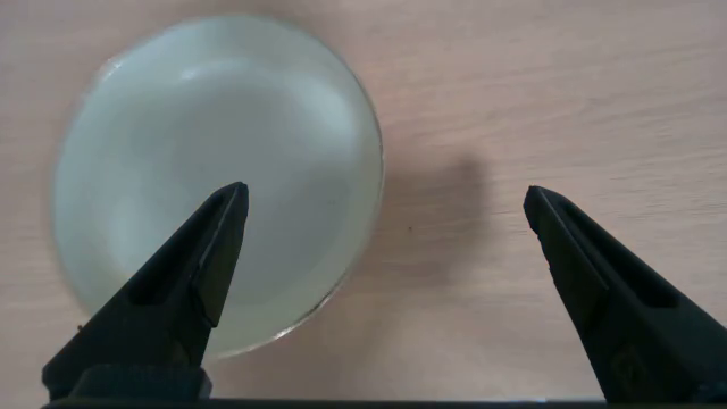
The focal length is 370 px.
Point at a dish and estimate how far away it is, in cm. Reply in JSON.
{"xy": [216, 169], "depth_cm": 17.4}
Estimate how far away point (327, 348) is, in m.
0.148
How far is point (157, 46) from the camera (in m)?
0.176
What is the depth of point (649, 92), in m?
0.163
